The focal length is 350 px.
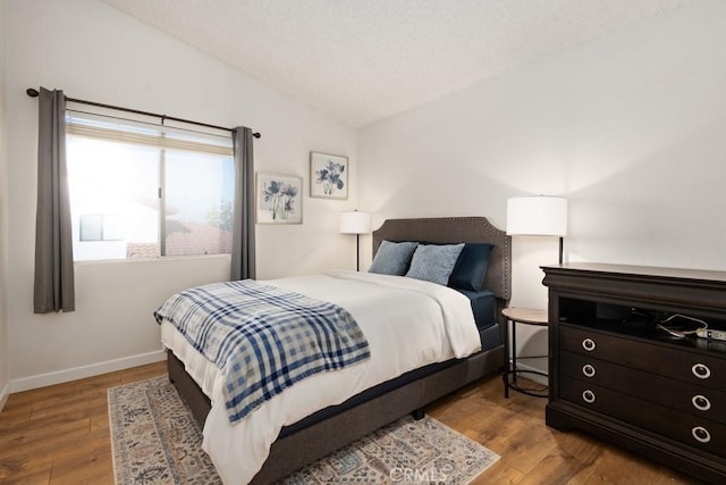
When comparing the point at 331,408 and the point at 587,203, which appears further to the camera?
the point at 587,203

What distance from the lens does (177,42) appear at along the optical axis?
3.22 m

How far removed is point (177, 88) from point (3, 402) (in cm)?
277

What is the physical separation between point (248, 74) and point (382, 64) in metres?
1.50

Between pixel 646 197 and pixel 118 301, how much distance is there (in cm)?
405

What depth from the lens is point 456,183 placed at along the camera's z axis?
3.34 meters

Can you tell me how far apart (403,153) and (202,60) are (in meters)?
2.21

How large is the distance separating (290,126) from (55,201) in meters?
2.25

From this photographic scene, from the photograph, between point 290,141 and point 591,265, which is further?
point 290,141

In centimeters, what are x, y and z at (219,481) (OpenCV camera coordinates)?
(-68, 113, 164)

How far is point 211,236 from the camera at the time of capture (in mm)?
3480

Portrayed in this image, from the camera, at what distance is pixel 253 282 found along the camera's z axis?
110 inches

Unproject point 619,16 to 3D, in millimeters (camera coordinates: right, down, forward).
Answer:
(1599, -1405, 2164)

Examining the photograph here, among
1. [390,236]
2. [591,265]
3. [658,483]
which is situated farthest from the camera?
[390,236]

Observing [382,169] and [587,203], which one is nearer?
[587,203]

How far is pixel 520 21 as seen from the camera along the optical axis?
2299mm

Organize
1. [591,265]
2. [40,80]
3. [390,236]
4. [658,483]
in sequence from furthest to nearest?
[390,236] > [40,80] > [591,265] > [658,483]

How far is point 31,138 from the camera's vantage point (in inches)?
103

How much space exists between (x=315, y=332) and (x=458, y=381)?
1.26 m

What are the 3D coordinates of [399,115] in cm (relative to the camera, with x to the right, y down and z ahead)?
(42, -143, 392)

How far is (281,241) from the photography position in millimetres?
3908

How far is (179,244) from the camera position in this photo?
330 cm

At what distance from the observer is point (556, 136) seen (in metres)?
2.62
